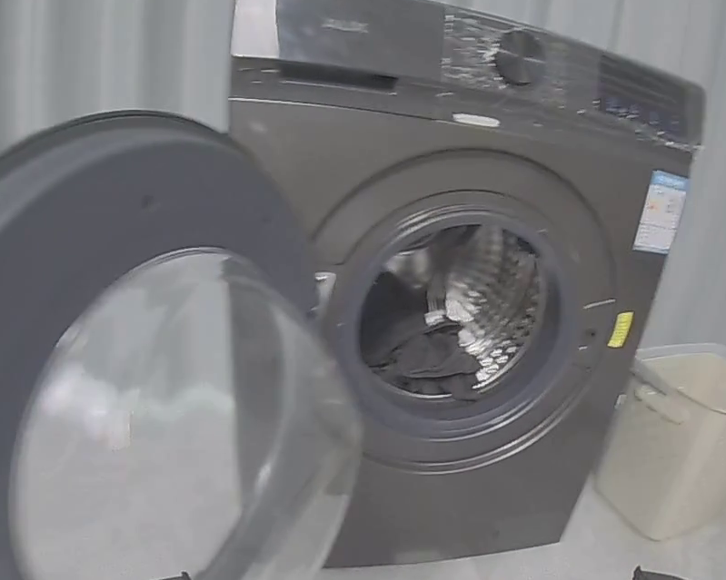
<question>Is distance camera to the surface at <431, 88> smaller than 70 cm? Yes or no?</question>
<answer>yes</answer>
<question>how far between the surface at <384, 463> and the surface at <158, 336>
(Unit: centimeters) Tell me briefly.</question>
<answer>roughly 46.7 cm</answer>
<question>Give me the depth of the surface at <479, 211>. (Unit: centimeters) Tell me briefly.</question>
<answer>54.2 cm from the camera.</answer>
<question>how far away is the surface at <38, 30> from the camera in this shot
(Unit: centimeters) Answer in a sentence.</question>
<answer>I'd say 78.7 cm.</answer>
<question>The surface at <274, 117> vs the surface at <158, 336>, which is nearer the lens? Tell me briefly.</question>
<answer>The surface at <158, 336>, it seems.</answer>
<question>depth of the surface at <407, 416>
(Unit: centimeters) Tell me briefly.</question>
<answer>About 63.8 cm from the camera.</answer>
